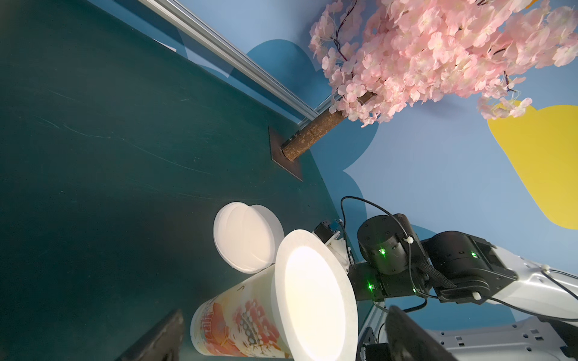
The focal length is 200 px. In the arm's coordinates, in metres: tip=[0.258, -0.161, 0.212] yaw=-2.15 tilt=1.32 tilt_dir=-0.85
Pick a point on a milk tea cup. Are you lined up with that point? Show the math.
Milk tea cup: pixel (238, 322)
Where the gripper would land if lowered straight down: (136, 348)
Error right in the image ≈ 0.047 m
Error up in the image ≈ 0.014 m
Image right, in the arm's axes = (cos(yaw), sin(yaw)) = (cos(-2.15), sin(-2.15)) = (-0.547, -0.837)
Image up, in the arm's axes = (-sin(yaw), cos(yaw)) = (0.837, -0.547)
Move = error right × image right + error up × image up = 0.047 × (-0.547, -0.837) + 0.014 × (0.837, -0.547) = (-0.014, -0.047) m
Target = tip + move = (0.258, -0.161) + (-0.014, -0.047) = (0.244, -0.208) m
Distance to move = √((-0.014)² + (-0.047)²) = 0.049 m
Lined up (within 0.02 m)? 0.049 ≥ 0.02, so no
